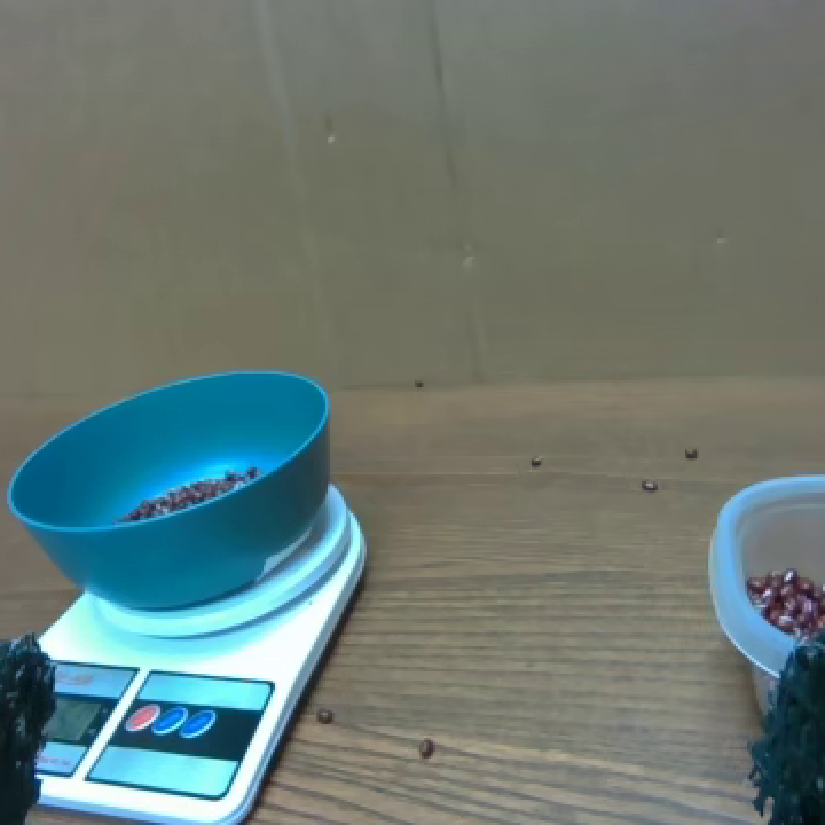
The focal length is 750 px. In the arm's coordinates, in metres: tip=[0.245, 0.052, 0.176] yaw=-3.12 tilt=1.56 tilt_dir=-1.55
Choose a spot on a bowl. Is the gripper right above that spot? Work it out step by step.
Bowl: pixel (150, 551)
Where the gripper would land: below the image
Gap right in the image ≈ -0.136 m
Gap up in the image ≈ 0.198 m
Image right, in the arm's axes = (cos(yaw), sin(yaw)) = (cos(-3.12), sin(-3.12)) = (-1.000, -0.022)
Image up, in the arm's axes = (-sin(yaw), cos(yaw)) = (0.022, -1.000)
Move = gap right × image right + gap up × image up = -0.136 × (-1.000, -0.022) + 0.198 × (0.022, -1.000) = (0.140, -0.195) m
New position = tip + move = (0.245, 0.052) + (0.140, -0.195) = (0.385, -0.143) m
Distance to move = √(0.140² + (-0.195)²) = 0.240 m
Lined up (within 0.02 m)? 0.240 ≥ 0.02, so no
